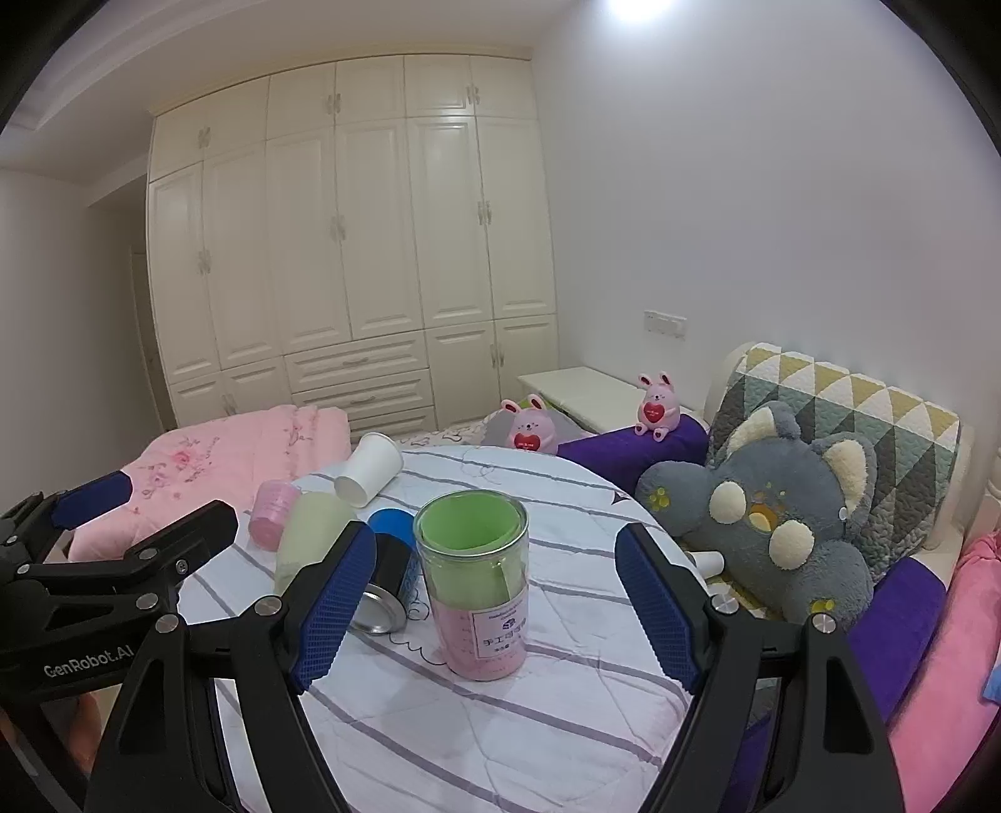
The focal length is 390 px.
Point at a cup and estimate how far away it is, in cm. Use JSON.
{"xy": [376, 461], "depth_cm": 48.9}
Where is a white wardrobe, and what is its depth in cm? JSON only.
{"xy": [349, 224], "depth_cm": 173.1}
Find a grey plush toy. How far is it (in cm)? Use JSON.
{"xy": [783, 506], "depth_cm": 57.3}
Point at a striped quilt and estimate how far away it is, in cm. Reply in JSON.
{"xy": [579, 732], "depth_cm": 18.8}
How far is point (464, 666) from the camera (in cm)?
23.7
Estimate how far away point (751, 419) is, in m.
0.736
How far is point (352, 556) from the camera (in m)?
0.098
